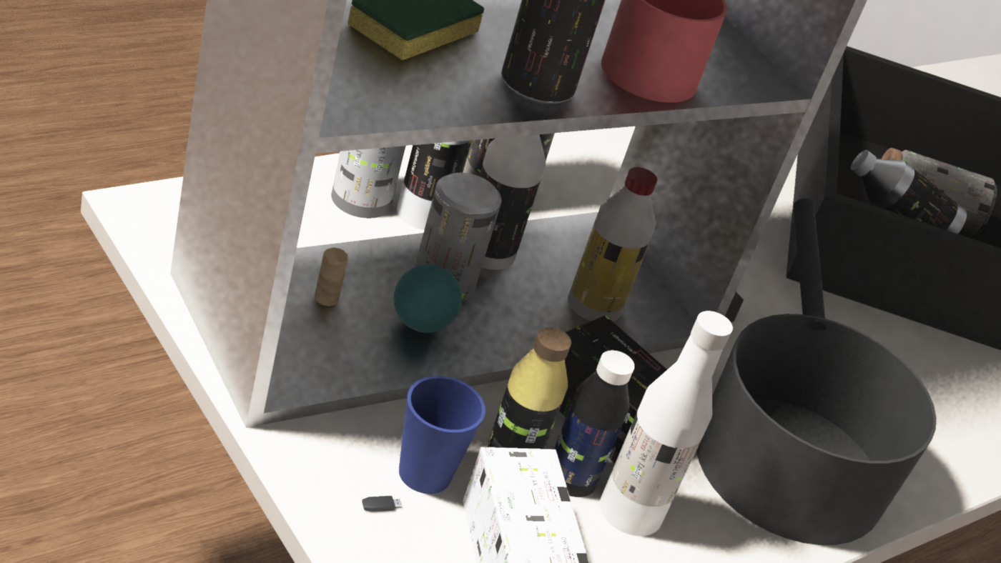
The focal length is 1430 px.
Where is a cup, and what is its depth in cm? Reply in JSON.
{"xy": [430, 444], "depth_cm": 121.3}
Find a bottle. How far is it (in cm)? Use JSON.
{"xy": [594, 423], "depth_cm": 124.6}
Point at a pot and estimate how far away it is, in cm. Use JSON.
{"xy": [821, 407], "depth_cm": 147.0}
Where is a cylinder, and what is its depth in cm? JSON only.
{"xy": [331, 276], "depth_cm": 137.8}
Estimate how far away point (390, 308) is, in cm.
142.3
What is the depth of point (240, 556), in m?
1.981
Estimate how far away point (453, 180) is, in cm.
140.5
